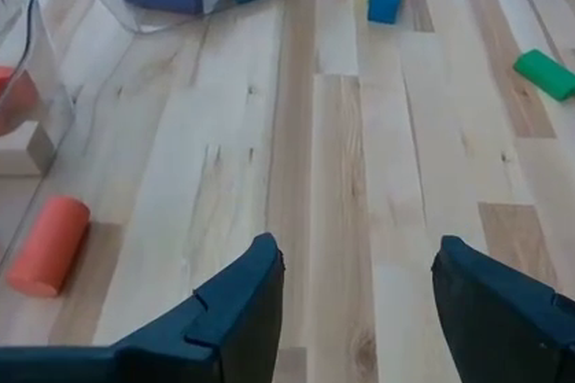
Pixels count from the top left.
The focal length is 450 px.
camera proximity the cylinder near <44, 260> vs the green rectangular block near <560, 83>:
cylinder
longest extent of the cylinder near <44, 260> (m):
0.065
